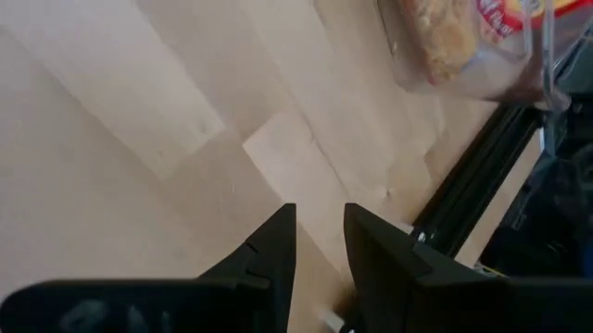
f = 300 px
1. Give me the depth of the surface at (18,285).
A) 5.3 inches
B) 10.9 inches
A
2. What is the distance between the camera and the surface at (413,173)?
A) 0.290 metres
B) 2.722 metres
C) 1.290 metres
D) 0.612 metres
A
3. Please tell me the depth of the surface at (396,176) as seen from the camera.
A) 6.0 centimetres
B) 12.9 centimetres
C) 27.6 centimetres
C
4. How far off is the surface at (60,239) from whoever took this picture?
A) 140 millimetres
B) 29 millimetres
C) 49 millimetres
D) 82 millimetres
A
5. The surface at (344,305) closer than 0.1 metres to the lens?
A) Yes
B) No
B
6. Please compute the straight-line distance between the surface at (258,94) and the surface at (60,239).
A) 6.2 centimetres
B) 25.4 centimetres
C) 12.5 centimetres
C
